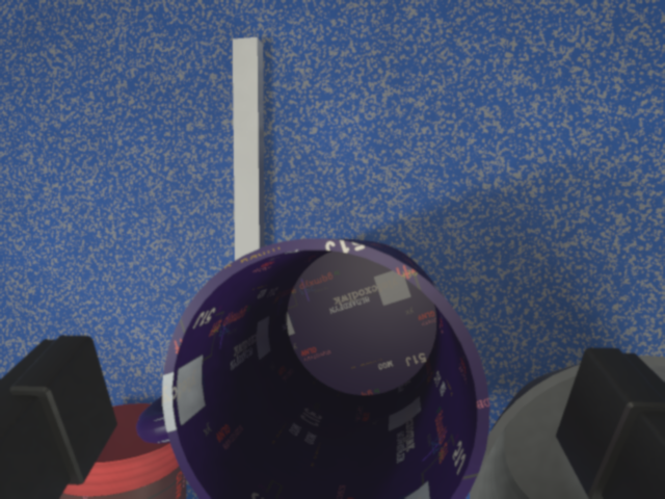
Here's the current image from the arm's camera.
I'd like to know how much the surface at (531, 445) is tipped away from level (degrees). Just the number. 0
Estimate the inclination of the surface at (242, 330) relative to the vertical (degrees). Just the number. 1
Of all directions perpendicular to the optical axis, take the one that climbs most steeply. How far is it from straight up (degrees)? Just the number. 80
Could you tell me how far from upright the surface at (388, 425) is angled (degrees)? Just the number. 1
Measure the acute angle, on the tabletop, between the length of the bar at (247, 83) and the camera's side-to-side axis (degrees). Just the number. 90
